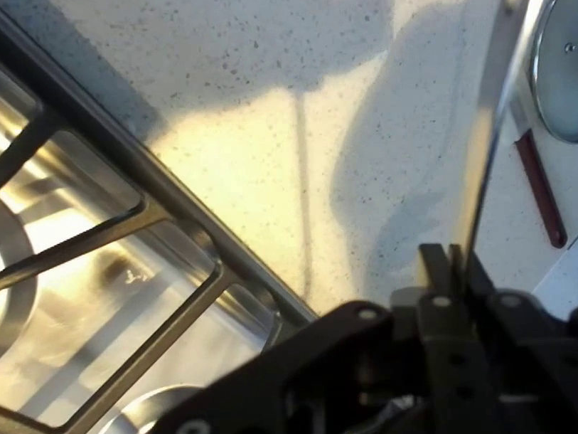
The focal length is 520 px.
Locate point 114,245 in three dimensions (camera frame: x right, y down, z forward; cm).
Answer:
(-11.7, 2.0, 37.0)

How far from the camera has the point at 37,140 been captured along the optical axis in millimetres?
272

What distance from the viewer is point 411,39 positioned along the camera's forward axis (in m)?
0.392

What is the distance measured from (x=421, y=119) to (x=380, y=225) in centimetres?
9.4

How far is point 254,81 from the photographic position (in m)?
0.349

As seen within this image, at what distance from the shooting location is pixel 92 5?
0.297 m

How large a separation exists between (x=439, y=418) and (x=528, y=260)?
1.760 ft

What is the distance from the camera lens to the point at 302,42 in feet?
1.167

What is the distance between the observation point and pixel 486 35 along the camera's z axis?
16.60 inches

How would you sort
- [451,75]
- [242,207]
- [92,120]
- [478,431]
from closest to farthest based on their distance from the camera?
[478,431], [92,120], [242,207], [451,75]

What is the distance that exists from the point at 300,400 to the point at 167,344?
0.260 meters

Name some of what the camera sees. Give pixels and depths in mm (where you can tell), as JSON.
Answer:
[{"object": "silver ladle", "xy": [490, 129]}, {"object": "red-handled spatula", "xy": [541, 188], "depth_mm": 514}]

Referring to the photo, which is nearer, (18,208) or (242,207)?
(18,208)

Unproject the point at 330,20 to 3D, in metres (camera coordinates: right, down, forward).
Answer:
(0.029, -0.135, 0.359)

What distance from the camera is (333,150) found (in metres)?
0.392

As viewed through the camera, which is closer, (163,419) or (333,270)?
(163,419)

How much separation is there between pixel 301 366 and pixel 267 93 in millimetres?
279

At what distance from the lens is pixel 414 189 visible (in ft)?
1.447
